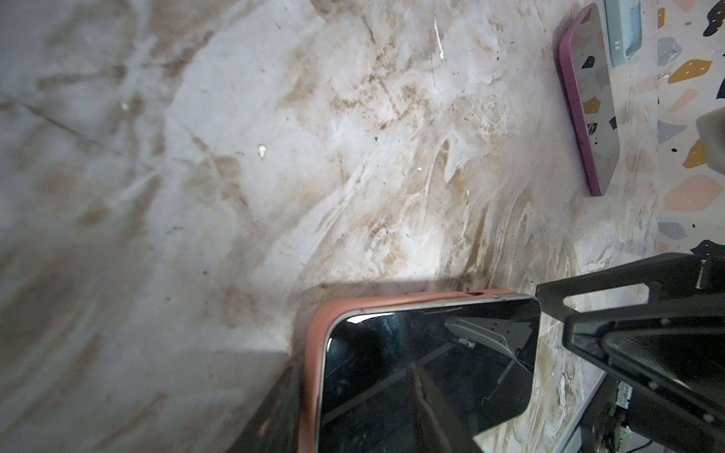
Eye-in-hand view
1. Direction to move the purple-cased phone located at (x=589, y=99) so it's aligned with the gripper (right/left, image frame)? Answer in JSON.
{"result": "left"}
2. Tell me if the fingertips are on the left or right side of the light blue case located at (x=623, y=28) as seen in the image. Answer in JSON.
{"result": "left"}
3. If the robot picked up the purple-cased phone located at (x=589, y=99) and carried it to the salmon phone case located at (x=309, y=352), would that object end up farther from the camera or closer to it than where it started? Answer in JSON.
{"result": "closer"}
4. Which direction, right or left, would a robot push the light blue case located at (x=623, y=28) to get it to the salmon phone case located at (x=309, y=352)? Answer in JSON.
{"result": "left"}
